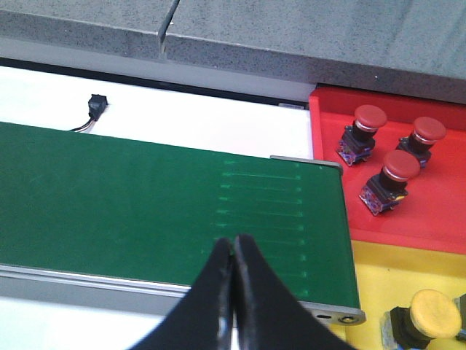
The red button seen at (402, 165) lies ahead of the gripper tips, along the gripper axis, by 25.7 cm.
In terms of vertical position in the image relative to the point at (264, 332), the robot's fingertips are further up.
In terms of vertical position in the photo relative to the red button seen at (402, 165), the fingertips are further down.
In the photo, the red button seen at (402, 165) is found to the right of the gripper.
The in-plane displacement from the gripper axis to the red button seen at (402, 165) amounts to 17.4 cm to the right and 6.1 cm down.
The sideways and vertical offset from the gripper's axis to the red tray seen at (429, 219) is 23.1 cm to the right and 13.8 cm down.
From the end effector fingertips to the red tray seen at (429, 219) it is 39.1 cm.
